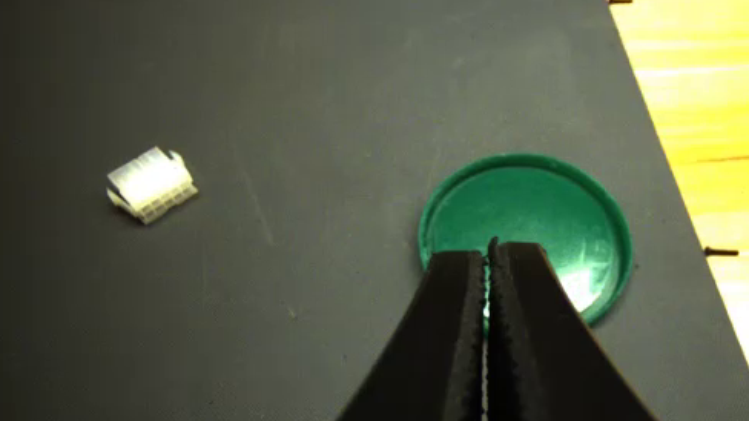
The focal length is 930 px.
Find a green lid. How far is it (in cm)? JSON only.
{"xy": [527, 220], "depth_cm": 33.5}
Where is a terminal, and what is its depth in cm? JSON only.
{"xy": [151, 185], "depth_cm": 33.4}
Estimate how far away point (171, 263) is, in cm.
32.4
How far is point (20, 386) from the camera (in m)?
0.291
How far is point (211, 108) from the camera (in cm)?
37.6
